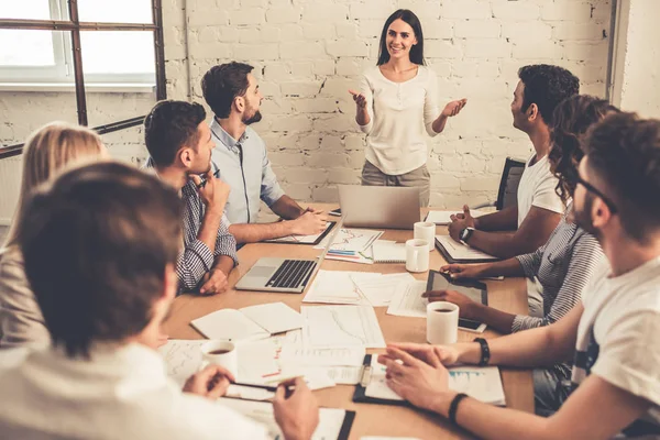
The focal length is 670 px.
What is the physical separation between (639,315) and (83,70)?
2759mm

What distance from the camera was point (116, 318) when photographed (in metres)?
0.78

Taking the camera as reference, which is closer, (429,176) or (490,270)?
(490,270)

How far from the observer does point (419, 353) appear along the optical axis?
1434 mm

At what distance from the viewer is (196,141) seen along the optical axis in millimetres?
2199

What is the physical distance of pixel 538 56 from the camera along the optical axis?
362 centimetres

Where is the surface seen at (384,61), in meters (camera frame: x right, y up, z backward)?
(0.29, 0.84, -3.55)

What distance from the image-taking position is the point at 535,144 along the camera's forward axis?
7.99 feet

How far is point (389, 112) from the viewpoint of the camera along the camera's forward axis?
3.48 meters

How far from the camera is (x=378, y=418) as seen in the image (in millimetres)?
1253

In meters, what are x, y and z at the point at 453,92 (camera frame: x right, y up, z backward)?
(0.69, 0.71, -3.72)

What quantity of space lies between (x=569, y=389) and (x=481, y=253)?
2.68ft

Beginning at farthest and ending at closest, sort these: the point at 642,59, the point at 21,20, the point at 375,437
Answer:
the point at 642,59, the point at 21,20, the point at 375,437

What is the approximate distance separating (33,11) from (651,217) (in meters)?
2.55

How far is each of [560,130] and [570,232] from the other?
32 cm

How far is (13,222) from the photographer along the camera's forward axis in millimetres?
1430

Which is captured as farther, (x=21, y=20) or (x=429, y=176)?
(x=429, y=176)

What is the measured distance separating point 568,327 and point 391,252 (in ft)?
2.80

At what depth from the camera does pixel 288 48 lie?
12.5 feet

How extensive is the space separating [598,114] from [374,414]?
1.11 m

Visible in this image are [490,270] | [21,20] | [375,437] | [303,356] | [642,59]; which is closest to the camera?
[375,437]

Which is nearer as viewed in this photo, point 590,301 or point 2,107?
point 590,301

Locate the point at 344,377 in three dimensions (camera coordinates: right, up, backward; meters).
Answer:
(0.03, -0.33, -1.40)
